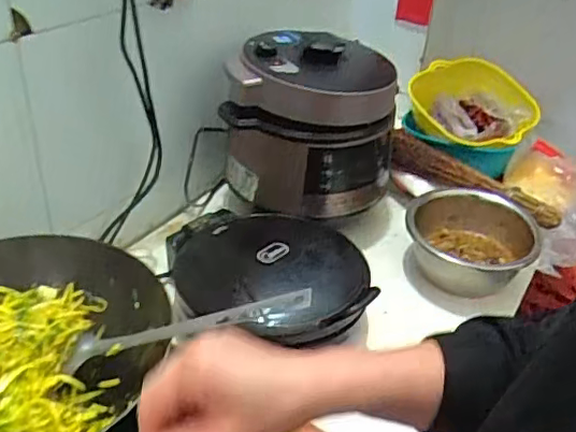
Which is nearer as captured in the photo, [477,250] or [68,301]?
[68,301]

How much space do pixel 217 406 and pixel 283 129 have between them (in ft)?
2.084

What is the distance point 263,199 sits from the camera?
1114 millimetres

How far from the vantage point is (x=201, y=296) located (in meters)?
0.936

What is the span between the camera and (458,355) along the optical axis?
1.403ft

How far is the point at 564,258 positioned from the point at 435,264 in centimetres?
26.6

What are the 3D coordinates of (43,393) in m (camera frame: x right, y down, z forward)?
(-0.250, 0.182, 0.620)

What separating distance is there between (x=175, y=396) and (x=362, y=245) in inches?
31.27

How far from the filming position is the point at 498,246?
1050 mm

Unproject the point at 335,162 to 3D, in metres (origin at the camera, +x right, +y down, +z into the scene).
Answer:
(0.075, -0.084, 0.955)

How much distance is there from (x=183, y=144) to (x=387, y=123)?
0.371 meters

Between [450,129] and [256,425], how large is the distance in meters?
0.971

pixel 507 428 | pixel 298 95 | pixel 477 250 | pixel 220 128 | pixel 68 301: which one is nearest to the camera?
pixel 507 428

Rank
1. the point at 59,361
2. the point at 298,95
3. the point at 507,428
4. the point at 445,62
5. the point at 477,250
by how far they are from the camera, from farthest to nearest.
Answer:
the point at 445,62, the point at 477,250, the point at 298,95, the point at 59,361, the point at 507,428

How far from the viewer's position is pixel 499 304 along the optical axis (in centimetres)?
101.1

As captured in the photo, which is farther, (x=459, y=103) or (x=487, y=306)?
(x=459, y=103)

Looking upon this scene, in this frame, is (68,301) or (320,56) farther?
(320,56)

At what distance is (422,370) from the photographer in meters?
0.402

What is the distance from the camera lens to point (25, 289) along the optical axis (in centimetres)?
73.4

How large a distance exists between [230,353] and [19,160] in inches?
22.33

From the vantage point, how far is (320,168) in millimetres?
945

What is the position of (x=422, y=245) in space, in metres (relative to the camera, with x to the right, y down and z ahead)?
(0.222, 0.049, 0.999)

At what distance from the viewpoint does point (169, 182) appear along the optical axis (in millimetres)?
1186
